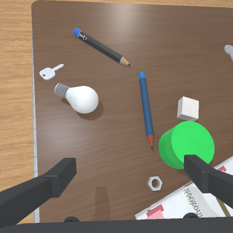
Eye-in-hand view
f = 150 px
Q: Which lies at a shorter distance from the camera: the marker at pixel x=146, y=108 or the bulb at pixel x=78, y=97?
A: The bulb is nearer.
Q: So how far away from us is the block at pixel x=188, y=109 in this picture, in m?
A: I'd estimate 0.22 m.
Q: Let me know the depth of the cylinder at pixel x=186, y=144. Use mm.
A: Roughly 169 mm.
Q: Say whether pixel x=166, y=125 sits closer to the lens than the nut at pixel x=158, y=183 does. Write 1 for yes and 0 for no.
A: 0
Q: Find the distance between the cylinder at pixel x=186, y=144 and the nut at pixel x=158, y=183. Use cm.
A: roughly 6 cm
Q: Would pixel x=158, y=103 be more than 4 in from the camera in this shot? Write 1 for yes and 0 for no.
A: 1
